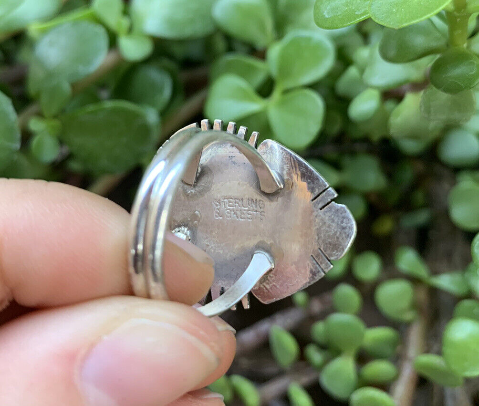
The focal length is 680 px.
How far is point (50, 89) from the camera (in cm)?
11.9
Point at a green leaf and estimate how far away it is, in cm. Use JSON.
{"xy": [109, 135], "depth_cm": 12.1}
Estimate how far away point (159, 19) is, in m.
0.120
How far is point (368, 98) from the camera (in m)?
0.113
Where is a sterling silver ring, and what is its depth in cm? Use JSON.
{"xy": [234, 216], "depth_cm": 10.1}
